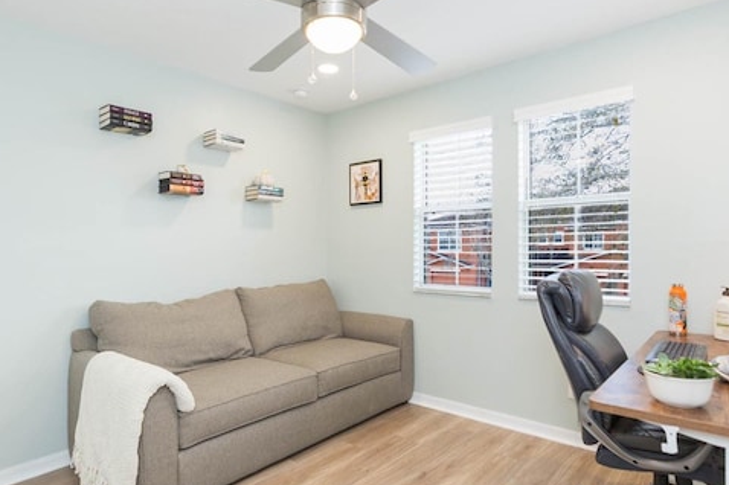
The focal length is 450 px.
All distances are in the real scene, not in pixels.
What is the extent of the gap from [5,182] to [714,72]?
12.6 ft

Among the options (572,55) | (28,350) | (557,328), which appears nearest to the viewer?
(557,328)

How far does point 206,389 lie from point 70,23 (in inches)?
86.1

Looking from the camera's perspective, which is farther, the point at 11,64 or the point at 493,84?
the point at 493,84

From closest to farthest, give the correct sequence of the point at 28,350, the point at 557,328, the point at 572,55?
the point at 557,328 < the point at 28,350 < the point at 572,55

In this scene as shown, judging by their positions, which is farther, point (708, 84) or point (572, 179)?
point (572, 179)

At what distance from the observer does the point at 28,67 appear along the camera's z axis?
254cm

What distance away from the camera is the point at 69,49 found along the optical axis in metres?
2.71

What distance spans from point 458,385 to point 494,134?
1.87m

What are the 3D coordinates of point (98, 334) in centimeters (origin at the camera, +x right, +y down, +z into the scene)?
(-156, 54, 257)

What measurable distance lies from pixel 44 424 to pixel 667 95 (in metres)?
4.01

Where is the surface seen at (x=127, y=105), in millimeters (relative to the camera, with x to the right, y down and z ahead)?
(-1550, -884, 2968)

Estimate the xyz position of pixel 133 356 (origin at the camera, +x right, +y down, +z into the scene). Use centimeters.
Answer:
(-132, 65, 252)

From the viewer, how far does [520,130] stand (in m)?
3.16

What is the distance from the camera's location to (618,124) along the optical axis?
282 centimetres

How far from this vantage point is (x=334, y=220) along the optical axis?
169 inches

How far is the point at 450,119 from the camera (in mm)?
3516

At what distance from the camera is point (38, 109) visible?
257cm

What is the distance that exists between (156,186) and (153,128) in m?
0.39

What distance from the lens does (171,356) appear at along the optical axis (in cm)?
267

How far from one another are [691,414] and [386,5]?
2.23 meters

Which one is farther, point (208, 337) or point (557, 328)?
point (208, 337)

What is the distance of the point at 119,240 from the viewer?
9.47 feet
